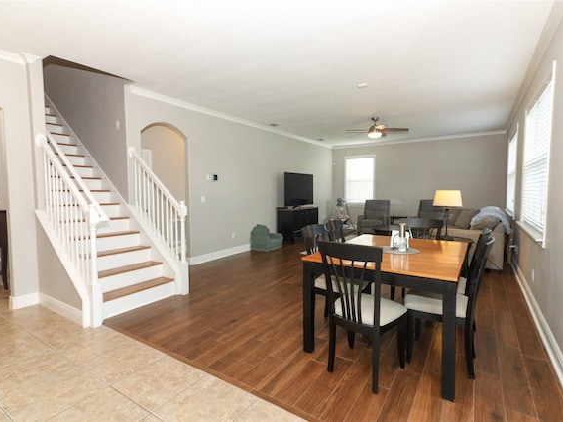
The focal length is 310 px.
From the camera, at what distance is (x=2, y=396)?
198cm

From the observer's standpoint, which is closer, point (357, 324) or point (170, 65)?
point (357, 324)

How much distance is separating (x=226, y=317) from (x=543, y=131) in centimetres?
390

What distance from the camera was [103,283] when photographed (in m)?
3.38

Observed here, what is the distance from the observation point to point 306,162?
8.60m

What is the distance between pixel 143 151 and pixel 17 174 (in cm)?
346

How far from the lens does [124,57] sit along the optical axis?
330 cm

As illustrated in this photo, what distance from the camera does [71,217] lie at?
10.6 ft

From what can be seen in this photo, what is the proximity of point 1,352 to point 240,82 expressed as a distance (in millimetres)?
3658

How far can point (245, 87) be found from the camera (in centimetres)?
424

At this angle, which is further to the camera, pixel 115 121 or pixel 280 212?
pixel 280 212

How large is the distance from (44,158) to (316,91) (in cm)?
348

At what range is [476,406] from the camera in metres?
1.86

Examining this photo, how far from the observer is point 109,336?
278 centimetres

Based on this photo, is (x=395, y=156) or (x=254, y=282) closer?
(x=254, y=282)

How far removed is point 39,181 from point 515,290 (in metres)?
5.86

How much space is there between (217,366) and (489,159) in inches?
323

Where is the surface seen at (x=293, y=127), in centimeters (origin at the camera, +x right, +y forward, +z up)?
(28, 698, 189)

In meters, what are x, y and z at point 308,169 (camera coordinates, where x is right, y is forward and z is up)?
(0.76, 8.71, 1.16)

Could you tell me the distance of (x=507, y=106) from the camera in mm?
5281

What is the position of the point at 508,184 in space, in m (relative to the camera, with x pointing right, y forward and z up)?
(4.98, 6.78, 0.57)

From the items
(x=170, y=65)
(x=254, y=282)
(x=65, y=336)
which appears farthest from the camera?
(x=254, y=282)

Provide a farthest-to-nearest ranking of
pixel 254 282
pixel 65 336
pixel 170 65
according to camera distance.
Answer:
1. pixel 254 282
2. pixel 170 65
3. pixel 65 336
